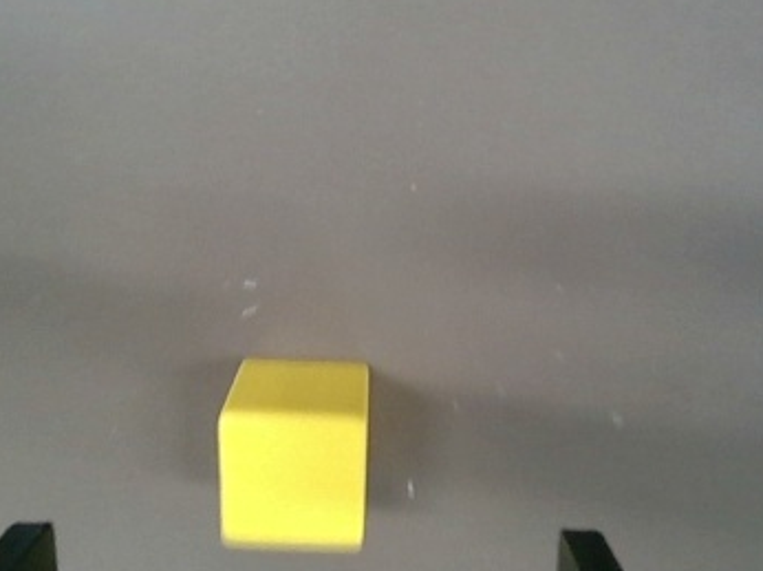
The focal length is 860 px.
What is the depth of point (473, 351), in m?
0.327
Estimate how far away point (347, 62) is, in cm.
30.2
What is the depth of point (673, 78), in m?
0.298
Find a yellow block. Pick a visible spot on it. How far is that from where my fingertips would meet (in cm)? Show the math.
Where the fingertips would meet: at (315, 550), depth ≈ 16.4 cm
Yellow block: at (296, 450), depth ≈ 28.4 cm
Ahead = object depth - fingertip depth = 28.4 - 16.4 = 12.0 cm
Right of the fingertips ≈ -1.4 cm
Down from the fingertips ≈ 1.1 cm
Total distance = √(ahead² + right² + down²) = √(12.0² + (-1.4)² + 1.1²) = 12.1 cm
